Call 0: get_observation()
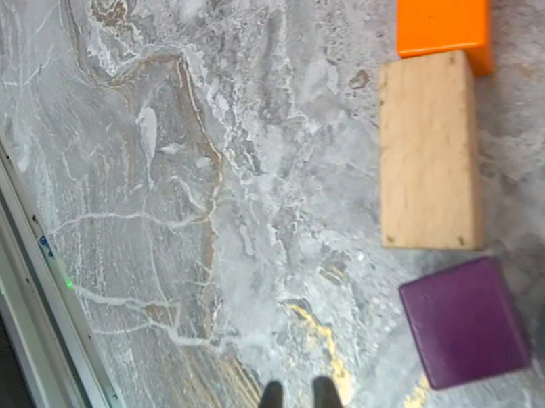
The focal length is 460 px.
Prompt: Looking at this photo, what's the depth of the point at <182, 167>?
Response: 22.6 cm.

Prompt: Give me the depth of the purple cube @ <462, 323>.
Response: 13.0 cm.

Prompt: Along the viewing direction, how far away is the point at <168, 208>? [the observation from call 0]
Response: 22.9 cm.

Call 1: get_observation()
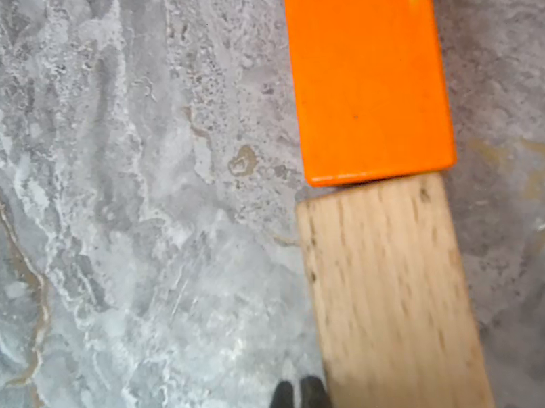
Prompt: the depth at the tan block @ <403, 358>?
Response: 8.3 cm.

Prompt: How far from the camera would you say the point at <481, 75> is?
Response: 10.2 cm.

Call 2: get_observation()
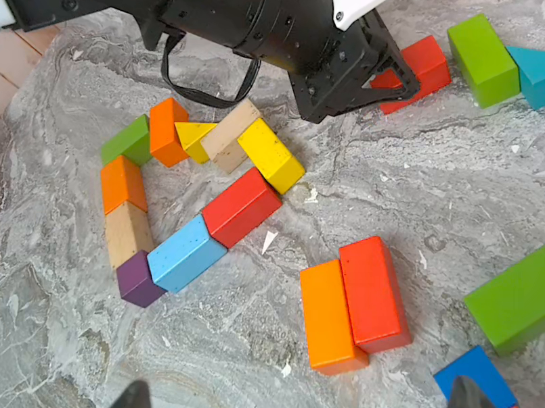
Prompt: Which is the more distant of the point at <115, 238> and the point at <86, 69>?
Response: The point at <86, 69>.

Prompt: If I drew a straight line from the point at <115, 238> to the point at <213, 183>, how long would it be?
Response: 9.7 cm.

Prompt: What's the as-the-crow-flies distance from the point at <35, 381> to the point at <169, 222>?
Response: 17.3 cm.

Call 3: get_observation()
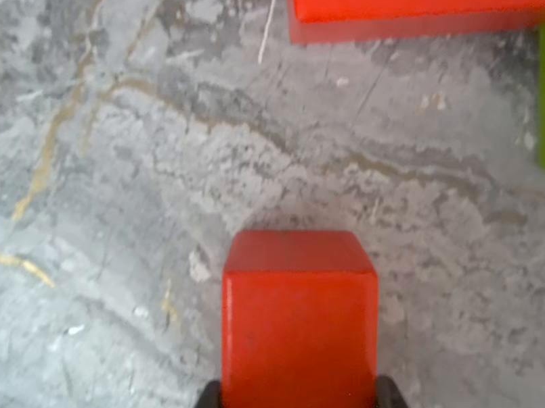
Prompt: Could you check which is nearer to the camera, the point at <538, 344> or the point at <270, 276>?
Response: The point at <270, 276>.

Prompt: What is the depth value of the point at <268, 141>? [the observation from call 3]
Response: 11.1 cm.

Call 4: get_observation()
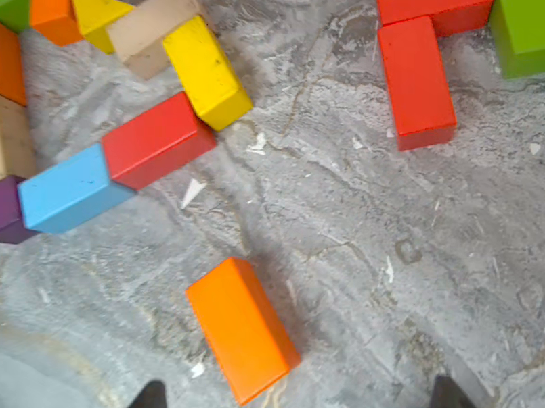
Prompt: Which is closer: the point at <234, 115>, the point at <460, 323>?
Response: The point at <460, 323>.

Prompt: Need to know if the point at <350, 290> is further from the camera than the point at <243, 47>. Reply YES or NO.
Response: NO.

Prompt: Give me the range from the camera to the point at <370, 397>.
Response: 23.9 cm.

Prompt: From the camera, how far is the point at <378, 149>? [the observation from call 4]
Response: 25.7 cm.

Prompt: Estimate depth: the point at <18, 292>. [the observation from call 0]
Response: 29.7 cm.

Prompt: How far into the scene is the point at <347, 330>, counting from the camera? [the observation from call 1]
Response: 8.7 cm.

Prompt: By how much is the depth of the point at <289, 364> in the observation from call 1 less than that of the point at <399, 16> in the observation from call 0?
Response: 2.6 cm.

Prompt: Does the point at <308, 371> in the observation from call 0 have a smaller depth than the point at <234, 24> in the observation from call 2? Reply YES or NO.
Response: YES.

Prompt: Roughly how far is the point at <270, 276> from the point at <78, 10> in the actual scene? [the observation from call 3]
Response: 7.6 cm.

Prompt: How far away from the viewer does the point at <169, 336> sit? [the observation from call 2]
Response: 38.7 cm.

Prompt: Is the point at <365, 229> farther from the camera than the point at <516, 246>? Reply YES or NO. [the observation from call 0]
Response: YES.

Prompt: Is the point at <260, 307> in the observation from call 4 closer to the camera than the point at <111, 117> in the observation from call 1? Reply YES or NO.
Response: NO.

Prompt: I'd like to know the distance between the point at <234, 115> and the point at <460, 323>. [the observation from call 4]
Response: 16.6 cm.

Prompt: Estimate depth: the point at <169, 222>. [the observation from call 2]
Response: 44.0 cm.

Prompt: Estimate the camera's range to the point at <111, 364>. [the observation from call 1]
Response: 13.9 cm.

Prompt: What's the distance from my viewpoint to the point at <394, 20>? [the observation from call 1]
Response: 8.1 cm.

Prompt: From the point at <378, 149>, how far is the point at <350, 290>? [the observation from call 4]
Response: 7.5 cm.

